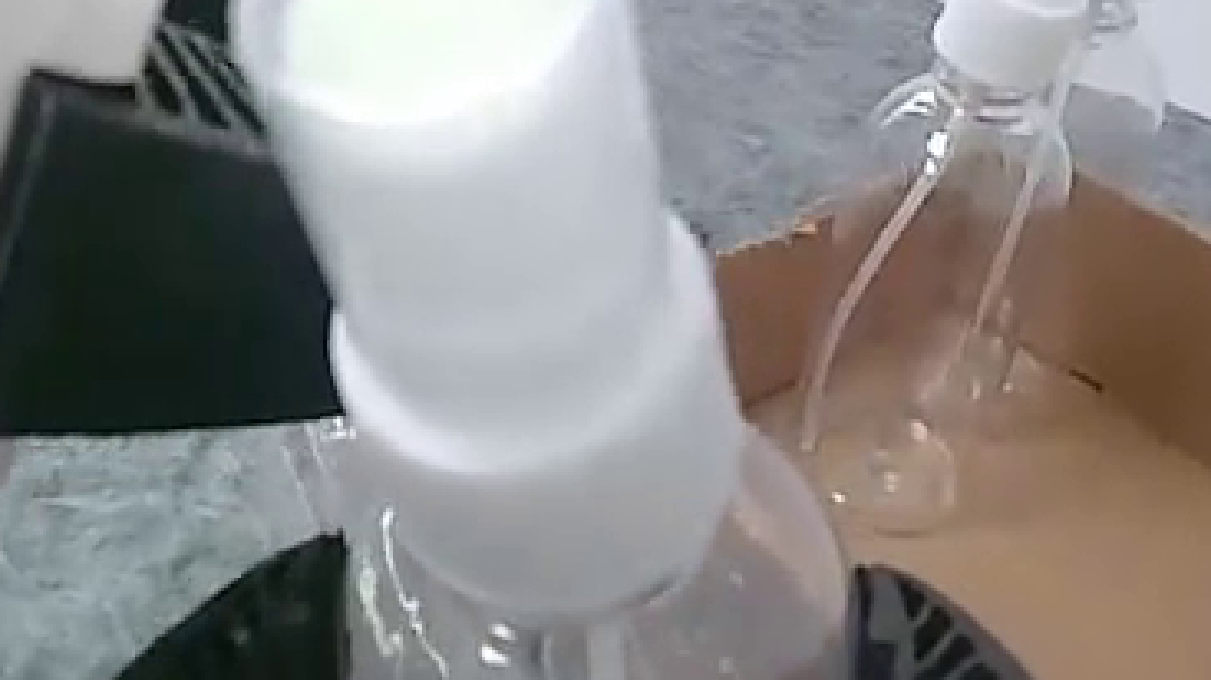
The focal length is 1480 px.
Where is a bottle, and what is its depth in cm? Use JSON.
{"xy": [958, 206], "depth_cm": 27.7}
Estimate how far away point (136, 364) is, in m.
0.105
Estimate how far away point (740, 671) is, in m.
0.111
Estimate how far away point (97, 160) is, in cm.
9.7
